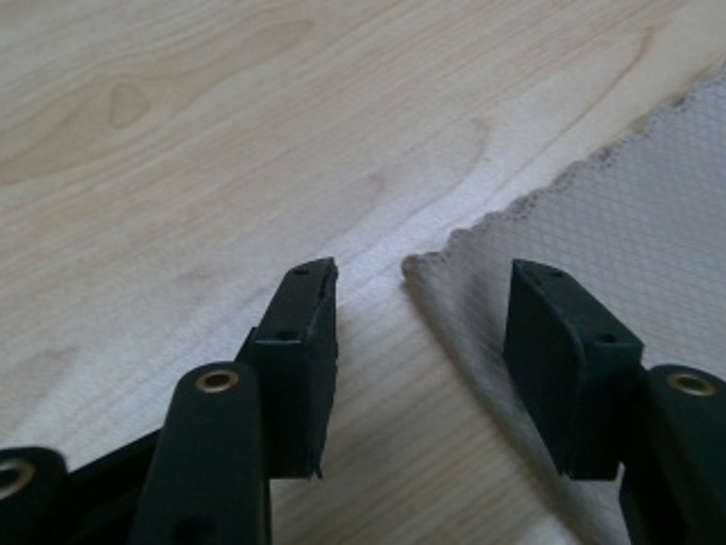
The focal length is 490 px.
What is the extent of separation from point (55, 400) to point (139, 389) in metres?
0.018

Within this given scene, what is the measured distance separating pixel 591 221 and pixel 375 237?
5.5cm

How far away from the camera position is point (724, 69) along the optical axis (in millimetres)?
141

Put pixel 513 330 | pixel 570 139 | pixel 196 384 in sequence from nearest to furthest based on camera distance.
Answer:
pixel 196 384, pixel 513 330, pixel 570 139

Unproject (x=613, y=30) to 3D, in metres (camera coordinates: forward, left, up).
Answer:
(0.147, -0.076, 0.074)

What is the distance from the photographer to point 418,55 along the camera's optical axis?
0.472 ft

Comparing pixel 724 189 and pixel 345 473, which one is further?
pixel 724 189

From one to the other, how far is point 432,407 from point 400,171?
0.197ft

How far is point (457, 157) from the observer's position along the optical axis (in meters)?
0.130

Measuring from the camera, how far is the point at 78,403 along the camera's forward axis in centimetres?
10.7

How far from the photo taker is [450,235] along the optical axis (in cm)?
12.1

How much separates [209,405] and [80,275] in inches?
2.92

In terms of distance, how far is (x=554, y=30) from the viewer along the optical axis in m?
0.147

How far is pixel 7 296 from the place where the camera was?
0.381ft

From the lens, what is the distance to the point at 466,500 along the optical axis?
9.9 centimetres

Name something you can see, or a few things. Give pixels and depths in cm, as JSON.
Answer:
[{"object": "grey cloth", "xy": [688, 194], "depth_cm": 12.5}]

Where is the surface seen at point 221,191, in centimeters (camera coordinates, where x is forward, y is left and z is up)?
(12.7, 3.6, 2.1)
